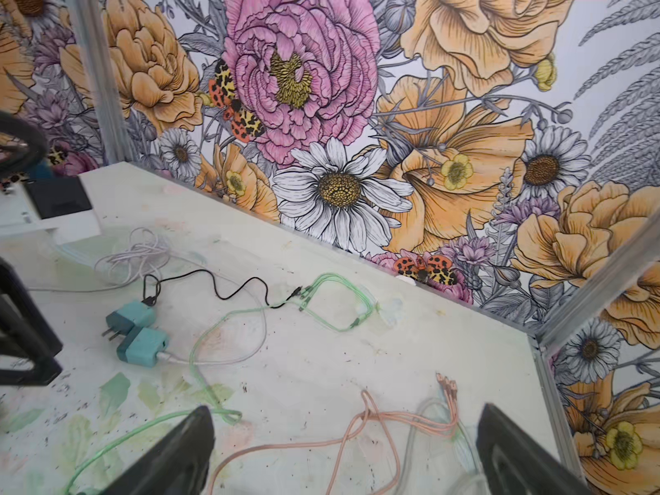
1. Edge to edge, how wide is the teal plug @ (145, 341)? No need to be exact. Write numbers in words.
two inches
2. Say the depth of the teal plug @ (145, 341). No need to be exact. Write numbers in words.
fifteen inches
